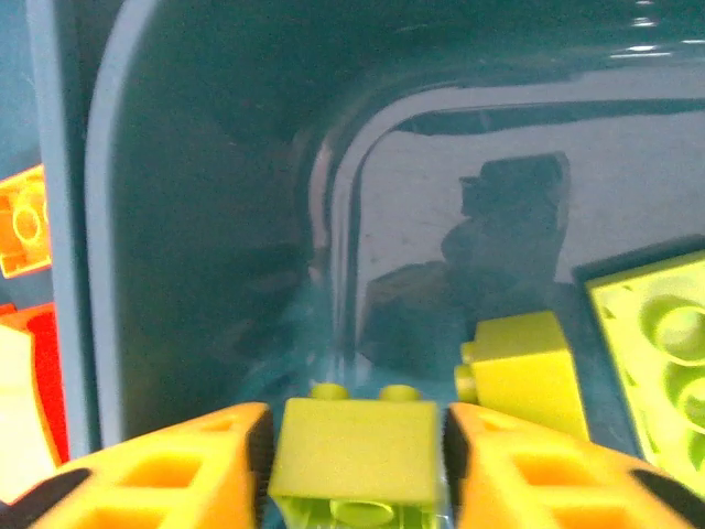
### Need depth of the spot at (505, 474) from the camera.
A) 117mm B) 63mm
B

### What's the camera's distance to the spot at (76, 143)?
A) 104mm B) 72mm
B

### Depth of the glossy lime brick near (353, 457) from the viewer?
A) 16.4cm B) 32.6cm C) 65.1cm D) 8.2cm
D

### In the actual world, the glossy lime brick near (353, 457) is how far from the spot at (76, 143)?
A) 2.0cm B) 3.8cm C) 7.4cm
C

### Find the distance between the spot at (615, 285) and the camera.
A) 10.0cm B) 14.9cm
A

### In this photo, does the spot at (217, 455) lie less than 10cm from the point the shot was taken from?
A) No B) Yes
B

